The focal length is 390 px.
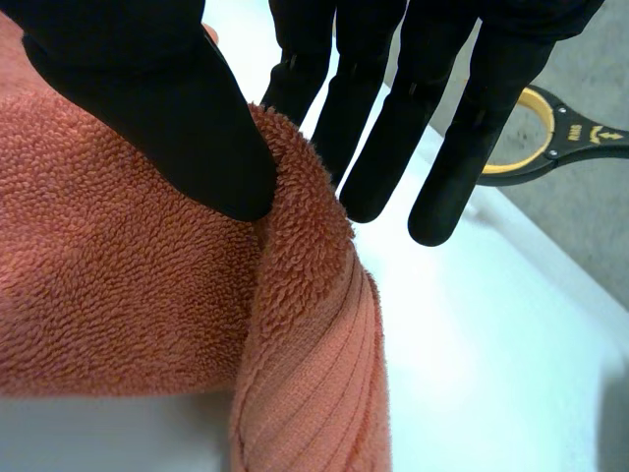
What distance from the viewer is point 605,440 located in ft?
0.89

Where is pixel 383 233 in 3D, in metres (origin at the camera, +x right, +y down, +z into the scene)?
(0.055, 0.001, 0.293)

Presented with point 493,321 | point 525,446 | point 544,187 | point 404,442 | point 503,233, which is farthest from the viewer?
point 544,187

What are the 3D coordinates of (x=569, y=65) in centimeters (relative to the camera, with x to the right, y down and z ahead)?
(34.2, -22.2, 50.7)

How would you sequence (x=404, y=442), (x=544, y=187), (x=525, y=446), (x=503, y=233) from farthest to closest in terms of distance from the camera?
(x=544, y=187)
(x=503, y=233)
(x=525, y=446)
(x=404, y=442)

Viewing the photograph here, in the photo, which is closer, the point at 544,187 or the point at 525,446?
the point at 525,446

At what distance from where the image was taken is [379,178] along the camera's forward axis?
140 mm

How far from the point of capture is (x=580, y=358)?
1.115ft

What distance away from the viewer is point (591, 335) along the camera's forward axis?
39.2 cm

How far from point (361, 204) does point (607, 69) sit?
535 millimetres

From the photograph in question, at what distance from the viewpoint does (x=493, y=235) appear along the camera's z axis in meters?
0.43

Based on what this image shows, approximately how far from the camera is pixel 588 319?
1.385ft

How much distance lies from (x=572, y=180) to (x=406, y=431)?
1.663ft

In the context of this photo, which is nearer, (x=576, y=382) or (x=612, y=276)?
(x=576, y=382)

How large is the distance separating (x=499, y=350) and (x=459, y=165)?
20.0cm

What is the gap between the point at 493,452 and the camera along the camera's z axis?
0.669 ft

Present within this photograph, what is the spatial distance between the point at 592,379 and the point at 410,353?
216 millimetres

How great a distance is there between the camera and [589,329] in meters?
0.40

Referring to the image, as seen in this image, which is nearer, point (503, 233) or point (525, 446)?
point (525, 446)

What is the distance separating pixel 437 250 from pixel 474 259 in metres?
0.06

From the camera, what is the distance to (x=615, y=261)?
21.02 inches

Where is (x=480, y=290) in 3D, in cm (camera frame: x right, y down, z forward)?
(14.0, 4.8, 31.9)

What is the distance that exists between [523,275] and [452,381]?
228 mm
